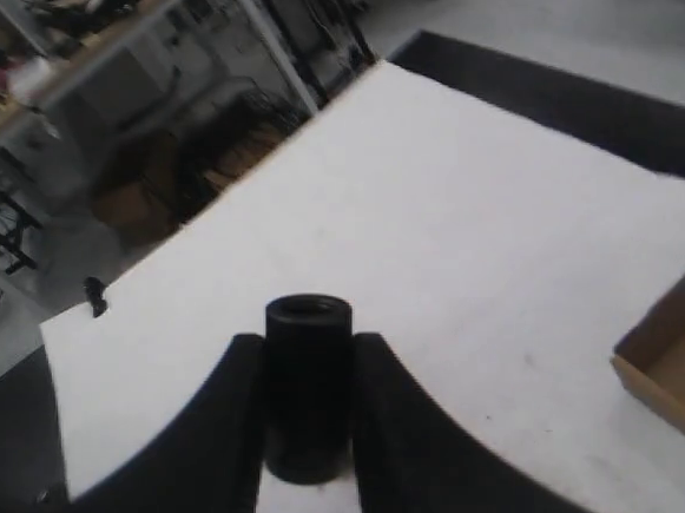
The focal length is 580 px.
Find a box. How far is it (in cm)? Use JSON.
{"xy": [133, 196], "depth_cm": 204.1}
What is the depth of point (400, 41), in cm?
230.4
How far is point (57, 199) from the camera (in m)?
2.91
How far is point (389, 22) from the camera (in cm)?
245.2
